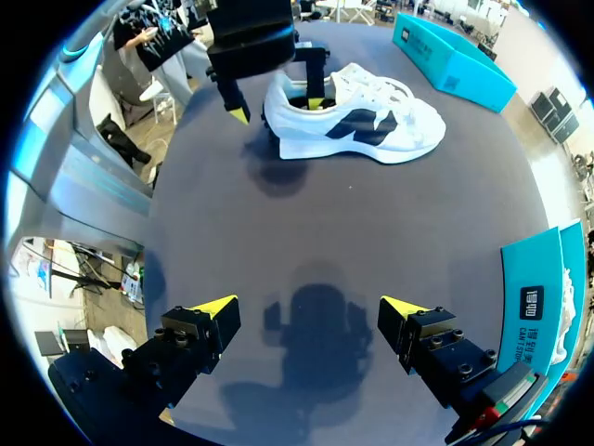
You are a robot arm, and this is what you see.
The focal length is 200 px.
What's the distance to point x=319, y=155 from the camera position? Give it in inches.
10.7in.
Quick one: depth of point x=288, y=220? Give it in inches.
10.2in.
From the camera, how far is point x=468, y=143? Give it in inches.
11.1in.
